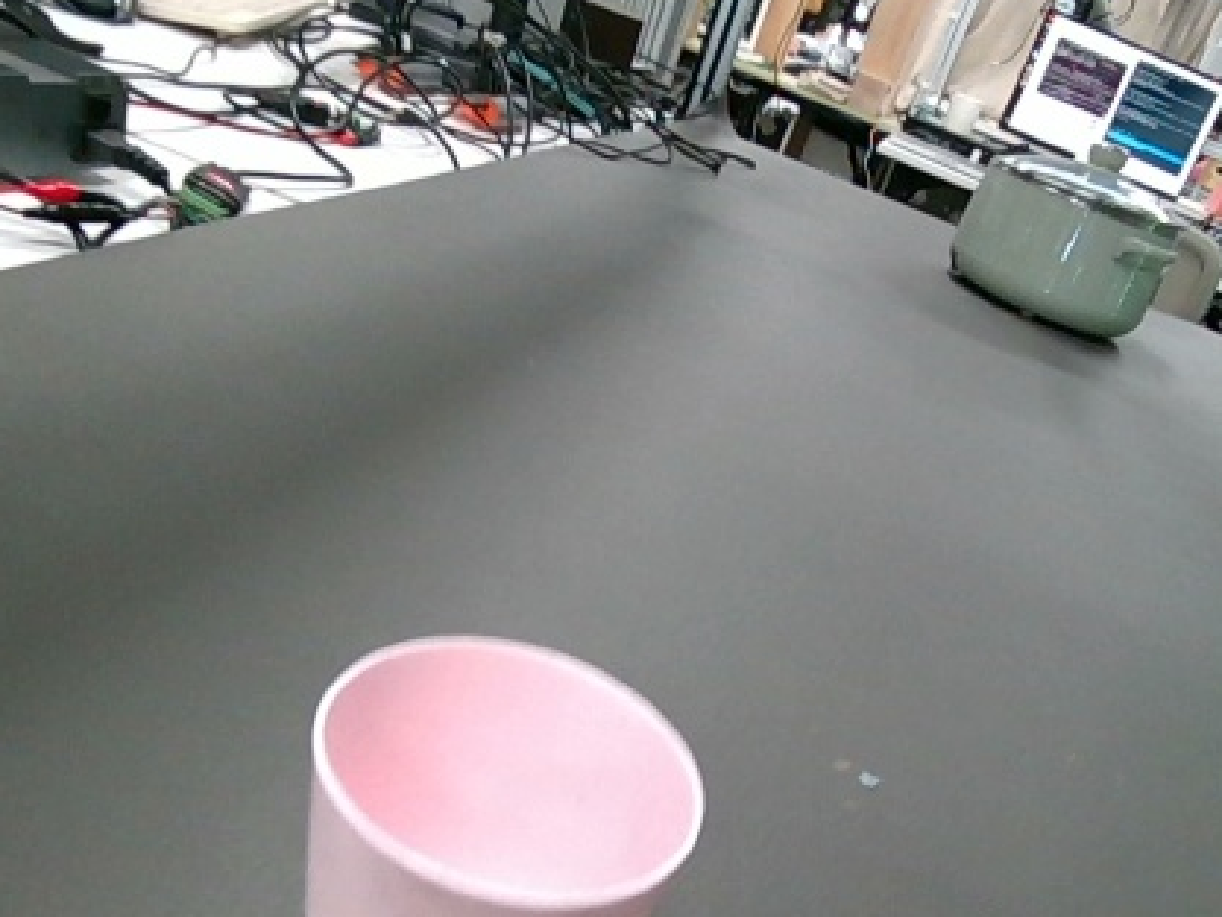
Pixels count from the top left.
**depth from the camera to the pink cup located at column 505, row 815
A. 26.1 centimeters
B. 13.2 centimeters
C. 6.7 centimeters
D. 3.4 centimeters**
A

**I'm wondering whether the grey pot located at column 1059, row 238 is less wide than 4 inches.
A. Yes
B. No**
B

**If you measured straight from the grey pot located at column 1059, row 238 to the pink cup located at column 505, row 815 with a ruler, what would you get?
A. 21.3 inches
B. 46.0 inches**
B

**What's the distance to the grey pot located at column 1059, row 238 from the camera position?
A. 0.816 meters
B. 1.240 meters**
B

